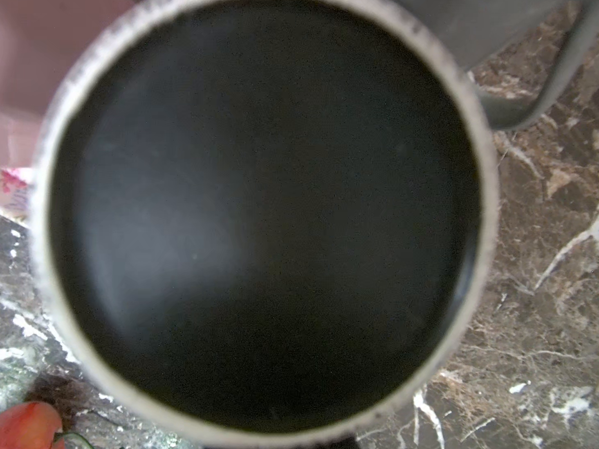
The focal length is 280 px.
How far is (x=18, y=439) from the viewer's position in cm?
13.1

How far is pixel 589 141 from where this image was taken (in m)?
0.161

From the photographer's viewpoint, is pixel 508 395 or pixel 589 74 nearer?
pixel 589 74

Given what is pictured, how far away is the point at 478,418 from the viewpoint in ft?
0.652

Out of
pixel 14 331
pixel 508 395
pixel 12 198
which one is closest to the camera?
pixel 12 198

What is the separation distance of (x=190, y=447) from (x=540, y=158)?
266 millimetres

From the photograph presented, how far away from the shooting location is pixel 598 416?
0.211 metres

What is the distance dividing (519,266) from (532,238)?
17 millimetres

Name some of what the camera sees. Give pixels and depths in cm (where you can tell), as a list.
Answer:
- black mug (263, 211)
- small red fruit (16, 437): 13.1 cm

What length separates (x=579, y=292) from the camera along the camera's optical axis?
0.184 m

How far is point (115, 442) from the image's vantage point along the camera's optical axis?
0.169 meters

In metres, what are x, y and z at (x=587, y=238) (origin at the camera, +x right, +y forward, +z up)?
(0.171, 0.175, -0.007)

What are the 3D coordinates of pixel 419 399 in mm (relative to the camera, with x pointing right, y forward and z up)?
(78, 189, -108)

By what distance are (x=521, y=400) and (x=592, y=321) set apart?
2.61 inches

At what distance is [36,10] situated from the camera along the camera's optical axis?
5.0cm

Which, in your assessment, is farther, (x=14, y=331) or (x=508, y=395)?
(x=508, y=395)

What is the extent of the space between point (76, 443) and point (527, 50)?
0.333 metres

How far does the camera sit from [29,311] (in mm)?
143
